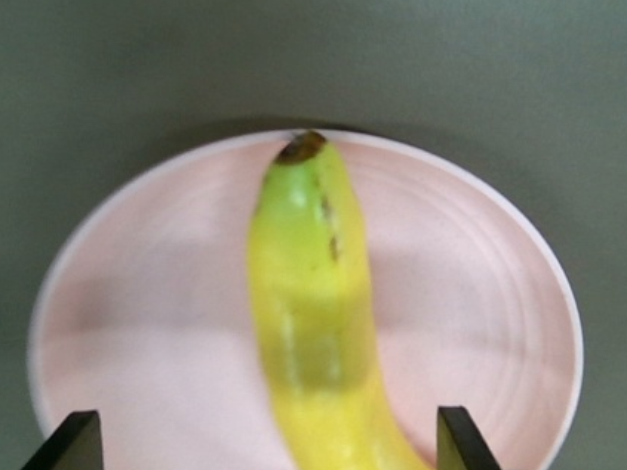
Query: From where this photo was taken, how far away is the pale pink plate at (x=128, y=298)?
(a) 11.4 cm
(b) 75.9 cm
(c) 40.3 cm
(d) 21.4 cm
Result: d
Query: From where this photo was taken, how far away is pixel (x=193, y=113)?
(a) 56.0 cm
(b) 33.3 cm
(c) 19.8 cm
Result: c
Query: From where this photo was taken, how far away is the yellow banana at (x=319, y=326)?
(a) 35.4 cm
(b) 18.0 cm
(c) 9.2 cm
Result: b
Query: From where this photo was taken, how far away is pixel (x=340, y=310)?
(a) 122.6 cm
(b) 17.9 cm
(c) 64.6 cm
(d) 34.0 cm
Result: b
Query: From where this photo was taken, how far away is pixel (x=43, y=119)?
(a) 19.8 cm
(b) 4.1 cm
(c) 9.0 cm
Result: a
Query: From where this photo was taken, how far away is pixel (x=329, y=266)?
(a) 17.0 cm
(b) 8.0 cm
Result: a
